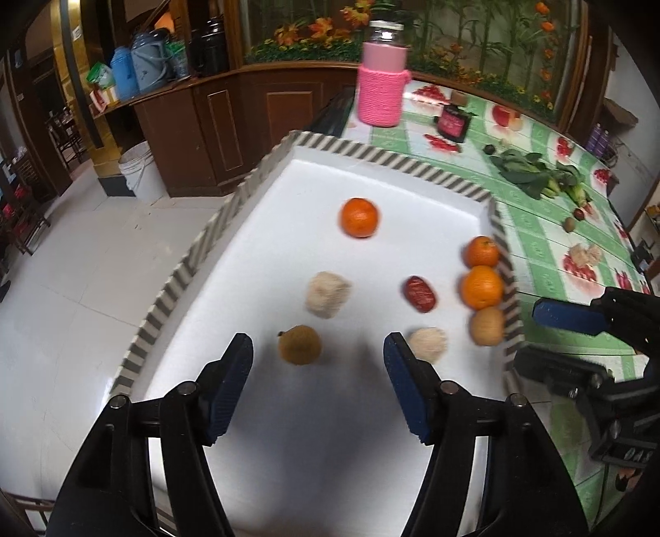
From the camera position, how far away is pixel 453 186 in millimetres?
223

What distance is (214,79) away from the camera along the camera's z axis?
87.9 cm

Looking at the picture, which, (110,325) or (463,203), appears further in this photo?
(110,325)

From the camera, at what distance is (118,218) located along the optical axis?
137.6cm

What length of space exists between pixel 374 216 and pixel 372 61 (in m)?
0.285

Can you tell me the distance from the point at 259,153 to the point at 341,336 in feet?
4.657

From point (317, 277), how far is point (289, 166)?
15.7cm

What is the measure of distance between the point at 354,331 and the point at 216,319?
0.091 m

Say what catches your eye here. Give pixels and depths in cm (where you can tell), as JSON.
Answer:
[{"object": "brown round fruit", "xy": [300, 344], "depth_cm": 13.3}, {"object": "white tray", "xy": [289, 413], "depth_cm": 13.0}, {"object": "dark box", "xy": [454, 124], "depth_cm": 33.1}, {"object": "white floor", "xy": [83, 248]}, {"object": "red date", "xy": [420, 293], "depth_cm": 16.5}, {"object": "tan fruit", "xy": [488, 325], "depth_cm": 14.4}]

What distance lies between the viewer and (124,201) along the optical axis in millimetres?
1483

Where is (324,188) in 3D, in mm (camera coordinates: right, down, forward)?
(6, -80, 237)

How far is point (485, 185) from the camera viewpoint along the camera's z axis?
11.00 inches

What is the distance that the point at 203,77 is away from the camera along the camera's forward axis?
2.867ft

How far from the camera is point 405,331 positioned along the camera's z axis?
161mm

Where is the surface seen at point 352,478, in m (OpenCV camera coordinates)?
(0.019, 0.118, 0.108)

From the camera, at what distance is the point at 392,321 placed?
0.166 m

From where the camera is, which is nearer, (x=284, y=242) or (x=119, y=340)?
(x=284, y=242)

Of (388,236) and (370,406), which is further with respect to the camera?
(388,236)
